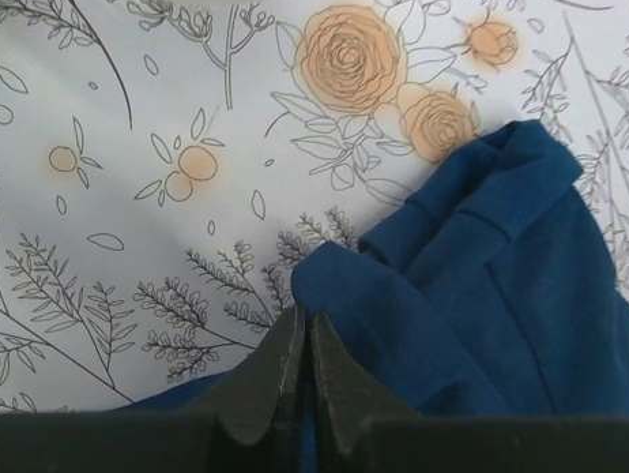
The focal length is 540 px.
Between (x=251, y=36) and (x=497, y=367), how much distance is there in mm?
142

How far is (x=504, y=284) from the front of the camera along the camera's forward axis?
0.605ft

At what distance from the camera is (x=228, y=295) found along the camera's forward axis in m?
0.179

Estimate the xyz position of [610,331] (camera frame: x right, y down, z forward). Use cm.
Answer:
(10.4, 3.3, 18.6)

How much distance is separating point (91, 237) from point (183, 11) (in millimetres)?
81

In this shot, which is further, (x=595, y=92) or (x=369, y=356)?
(x=595, y=92)

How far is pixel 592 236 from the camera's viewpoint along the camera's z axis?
18.7cm

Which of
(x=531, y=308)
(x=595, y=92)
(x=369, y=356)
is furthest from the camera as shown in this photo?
(x=595, y=92)

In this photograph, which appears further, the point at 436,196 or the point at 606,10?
the point at 606,10

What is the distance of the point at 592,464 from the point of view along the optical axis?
1.23 inches

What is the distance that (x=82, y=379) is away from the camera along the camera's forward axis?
16.8 centimetres

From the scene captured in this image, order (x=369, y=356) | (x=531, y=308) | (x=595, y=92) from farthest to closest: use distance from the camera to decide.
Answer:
(x=595, y=92) > (x=531, y=308) > (x=369, y=356)

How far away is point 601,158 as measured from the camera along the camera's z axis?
0.211 metres

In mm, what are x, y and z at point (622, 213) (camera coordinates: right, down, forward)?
(122, -9, 212)

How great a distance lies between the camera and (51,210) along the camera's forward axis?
0.553 feet

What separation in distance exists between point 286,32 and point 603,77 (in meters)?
0.126

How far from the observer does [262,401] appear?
0.271 feet

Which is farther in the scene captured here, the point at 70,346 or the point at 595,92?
the point at 595,92

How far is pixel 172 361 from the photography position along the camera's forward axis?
6.86 inches

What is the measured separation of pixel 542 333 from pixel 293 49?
131mm

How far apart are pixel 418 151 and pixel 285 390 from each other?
128 millimetres

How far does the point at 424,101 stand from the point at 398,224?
4.8 centimetres

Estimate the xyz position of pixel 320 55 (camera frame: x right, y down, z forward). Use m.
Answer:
(0.002, -0.063, 0.189)
